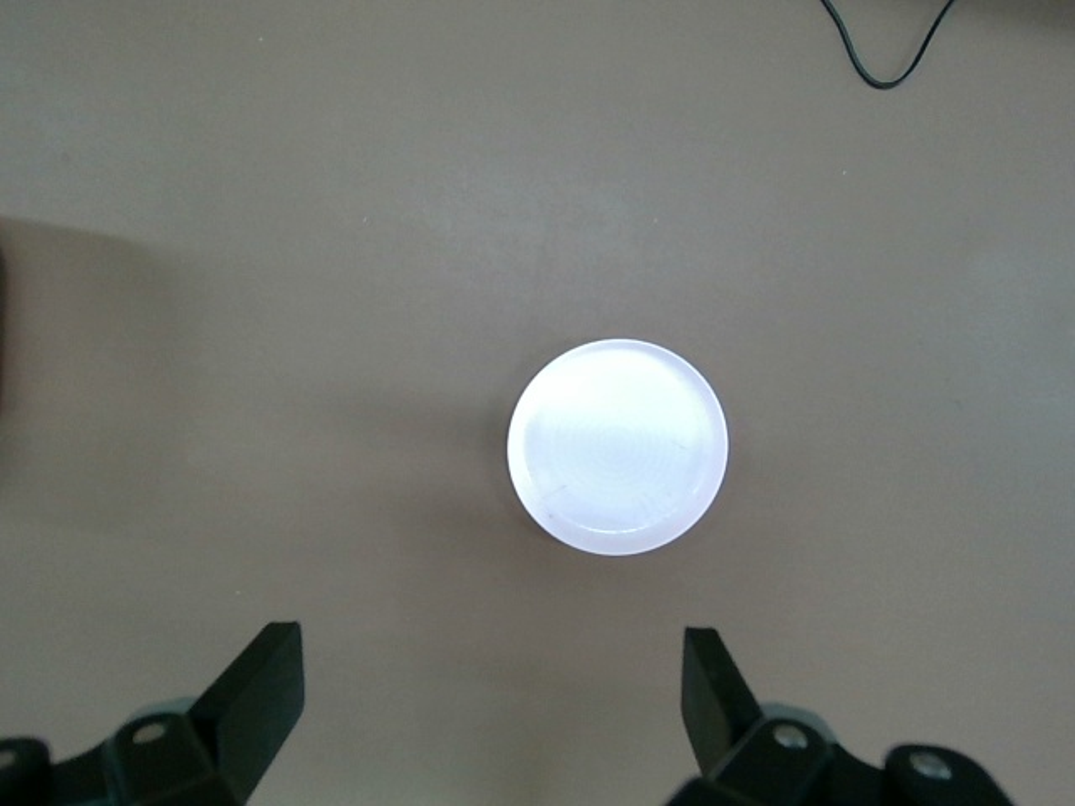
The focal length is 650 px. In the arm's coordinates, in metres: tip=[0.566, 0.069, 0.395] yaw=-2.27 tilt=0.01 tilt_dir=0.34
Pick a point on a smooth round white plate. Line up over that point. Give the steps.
Smooth round white plate: at (617, 435)
Spot straight below the gripper: (528, 425)
Error right in the picture ≈ 0.075 m
Error up in the picture ≈ -0.010 m
Picture right, in the arm's axes = (cos(yaw), sin(yaw)) = (cos(-2.27), sin(-2.27)) = (-0.644, -0.765)
Picture up, in the arm's axes = (-sin(yaw), cos(yaw)) = (0.765, -0.644)
Move = error right × picture right + error up × picture up = 0.075 × (-0.644, -0.765) + (-0.010) × (0.765, -0.644) = (-0.056, -0.051) m
Target = tip + move = (0.566, 0.069) + (-0.056, -0.051) = (0.510, 0.018) m
Length of the move = √((-0.056)² + (-0.051)²) = 0.076 m
Lined up already (within 0.02 m)? 0.076 ≥ 0.02, so no
